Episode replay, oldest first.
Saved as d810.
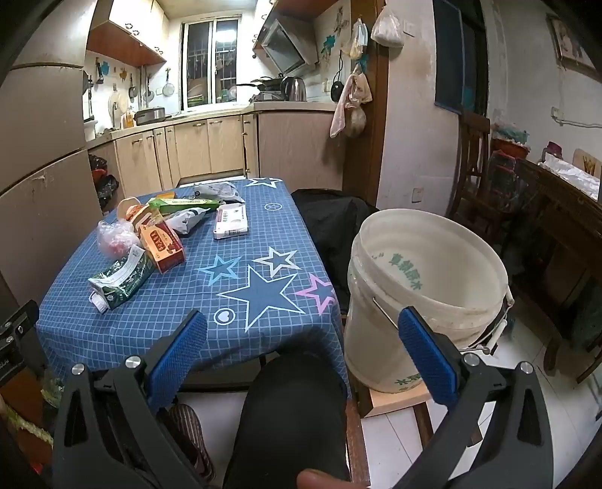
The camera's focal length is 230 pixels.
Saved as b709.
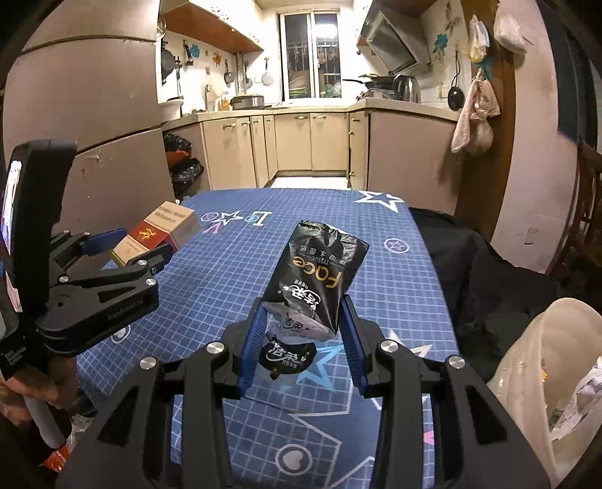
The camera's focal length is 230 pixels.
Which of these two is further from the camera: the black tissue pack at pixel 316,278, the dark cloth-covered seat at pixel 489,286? The dark cloth-covered seat
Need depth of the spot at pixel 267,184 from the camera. 89.6 in
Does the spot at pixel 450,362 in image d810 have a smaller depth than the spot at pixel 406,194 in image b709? Yep
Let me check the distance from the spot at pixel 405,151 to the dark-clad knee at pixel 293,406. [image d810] 47.6 in
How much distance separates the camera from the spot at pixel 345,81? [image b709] 89.2 in
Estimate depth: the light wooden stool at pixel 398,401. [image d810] 13.5 in
